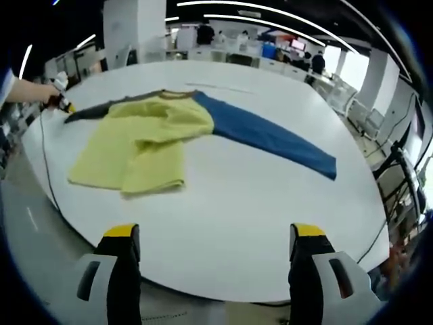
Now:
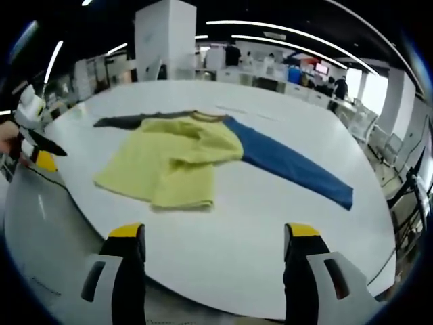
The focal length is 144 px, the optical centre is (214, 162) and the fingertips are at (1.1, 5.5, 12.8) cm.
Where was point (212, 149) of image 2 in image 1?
[181, 126]
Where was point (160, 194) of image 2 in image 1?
[129, 179]
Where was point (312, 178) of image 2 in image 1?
[290, 148]
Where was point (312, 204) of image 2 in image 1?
[292, 175]
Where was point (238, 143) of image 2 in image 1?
[208, 117]
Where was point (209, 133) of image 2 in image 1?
[177, 109]
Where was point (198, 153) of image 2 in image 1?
[166, 131]
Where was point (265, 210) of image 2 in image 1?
[242, 184]
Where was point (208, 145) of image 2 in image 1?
[176, 122]
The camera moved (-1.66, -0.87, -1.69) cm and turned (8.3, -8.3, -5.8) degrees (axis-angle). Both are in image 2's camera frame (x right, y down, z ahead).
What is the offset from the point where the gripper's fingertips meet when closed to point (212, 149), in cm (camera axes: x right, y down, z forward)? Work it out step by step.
Same point in image 1: (181, 126)
Lens distortion: small
Without the rotation = (181, 126) rotated by (-8.3, 8.3, 5.8) degrees = (206, 146)
Disparity in x = 206 - 212 = -6 px, too small to triangulate
Estimated depth ≈ 33.0 cm
Right of the camera ≈ -0.3 cm
Down from the camera ≈ -3.0 cm
Offset = (right, down, depth) - fingertips = (-0.3, -3.0, 33.0) - (1.1, 5.5, 12.8) = (-1.4, -8.5, 20.2) cm
Between the fingers? no
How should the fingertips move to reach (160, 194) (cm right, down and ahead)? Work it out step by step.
Same point in image 1: (129, 179)
Lens distortion: too large to triangulate
Estimated depth ≈ 23.1 cm
Right of the camera ≈ -9.1 cm
Down from the camera ≈ 5.4 cm
Offset = (right, down, depth) - fingertips = (-9.1, 5.4, 23.1) - (1.1, 5.5, 12.8) = (-10.2, -0.1, 10.3) cm
Between the fingers? no
